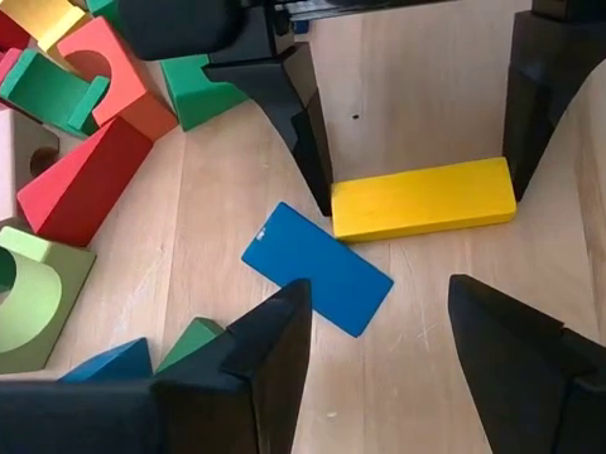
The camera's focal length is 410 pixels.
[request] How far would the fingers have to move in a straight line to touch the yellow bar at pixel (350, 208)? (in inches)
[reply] 2.8
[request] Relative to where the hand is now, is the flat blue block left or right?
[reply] left
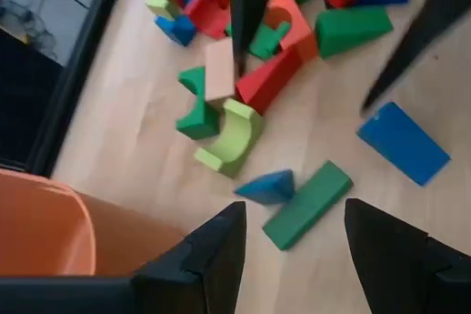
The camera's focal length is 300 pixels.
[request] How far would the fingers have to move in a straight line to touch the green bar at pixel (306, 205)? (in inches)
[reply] 4.6
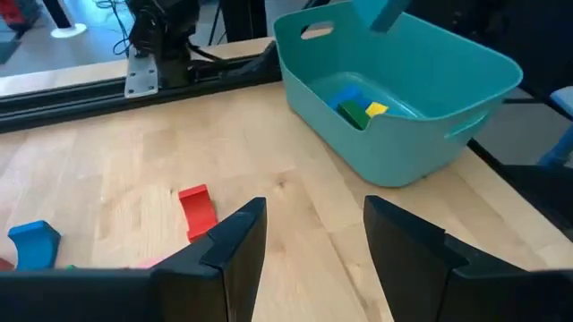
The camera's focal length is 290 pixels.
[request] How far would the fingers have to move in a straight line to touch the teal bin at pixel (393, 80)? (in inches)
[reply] 16.1
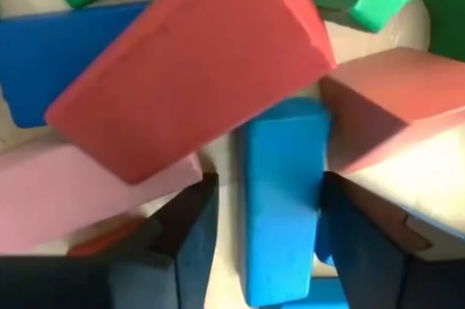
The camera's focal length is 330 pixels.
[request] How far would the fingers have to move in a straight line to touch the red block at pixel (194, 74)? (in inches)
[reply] 2.2
